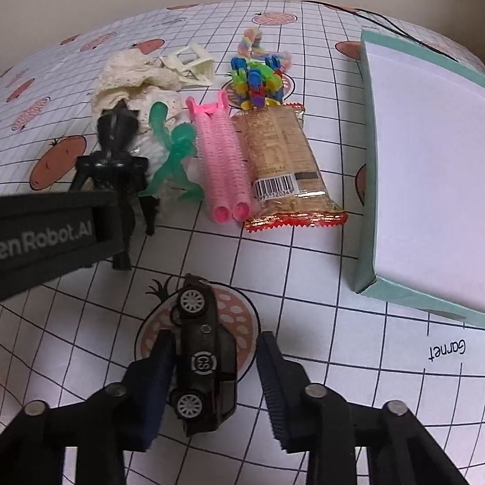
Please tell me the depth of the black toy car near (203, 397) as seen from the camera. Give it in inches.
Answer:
3.8in.
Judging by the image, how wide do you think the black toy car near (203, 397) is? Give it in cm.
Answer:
2.4cm.
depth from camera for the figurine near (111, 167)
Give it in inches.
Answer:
5.4in.
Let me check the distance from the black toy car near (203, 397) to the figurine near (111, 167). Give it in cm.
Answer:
12.3cm.
